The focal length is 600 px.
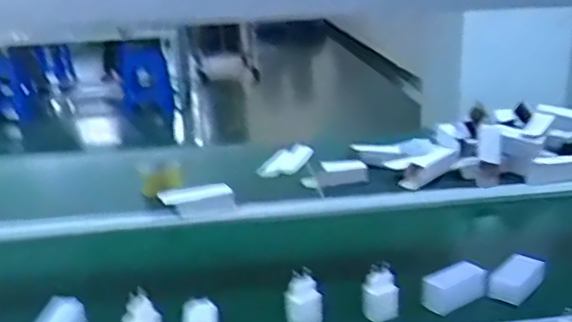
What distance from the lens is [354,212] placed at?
3.778 ft

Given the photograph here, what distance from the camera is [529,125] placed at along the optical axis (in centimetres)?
126.9

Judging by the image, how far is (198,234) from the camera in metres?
1.14

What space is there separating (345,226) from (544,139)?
1.556ft

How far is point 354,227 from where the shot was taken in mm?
1179

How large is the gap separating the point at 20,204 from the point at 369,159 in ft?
4.26

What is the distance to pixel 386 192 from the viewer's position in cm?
121.6

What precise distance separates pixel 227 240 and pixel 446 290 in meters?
0.46

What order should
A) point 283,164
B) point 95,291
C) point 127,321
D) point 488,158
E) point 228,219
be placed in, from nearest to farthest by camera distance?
1. point 127,321
2. point 95,291
3. point 228,219
4. point 488,158
5. point 283,164

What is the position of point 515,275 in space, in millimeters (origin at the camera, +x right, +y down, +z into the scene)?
(332, 165, 864)

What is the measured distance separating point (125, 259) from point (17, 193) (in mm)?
1057

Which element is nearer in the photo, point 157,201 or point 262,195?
point 157,201

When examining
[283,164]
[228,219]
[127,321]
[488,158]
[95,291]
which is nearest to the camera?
[127,321]

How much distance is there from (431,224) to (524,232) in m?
0.23

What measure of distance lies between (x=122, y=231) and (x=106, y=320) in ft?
0.58

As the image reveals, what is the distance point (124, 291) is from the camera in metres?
1.03

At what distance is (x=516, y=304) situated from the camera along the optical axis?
2.818 ft

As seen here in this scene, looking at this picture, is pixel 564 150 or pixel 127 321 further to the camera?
pixel 564 150

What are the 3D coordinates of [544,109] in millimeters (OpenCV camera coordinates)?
(579, -114, 1336)

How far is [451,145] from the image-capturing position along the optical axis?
1.26 metres

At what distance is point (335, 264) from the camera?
1029mm

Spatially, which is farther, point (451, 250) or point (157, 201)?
point (451, 250)

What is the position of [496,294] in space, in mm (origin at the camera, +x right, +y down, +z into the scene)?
(303, 192, 860)
